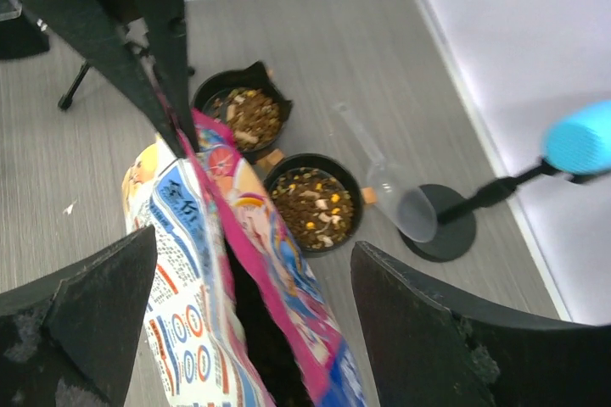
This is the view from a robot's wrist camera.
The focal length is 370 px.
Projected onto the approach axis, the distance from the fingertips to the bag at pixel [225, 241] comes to 39 mm.
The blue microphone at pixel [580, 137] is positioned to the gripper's right.
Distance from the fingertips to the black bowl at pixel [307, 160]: 349 mm.
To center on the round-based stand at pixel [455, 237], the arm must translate right.
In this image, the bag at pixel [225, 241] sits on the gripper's left.
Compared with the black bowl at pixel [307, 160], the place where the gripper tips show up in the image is lower.
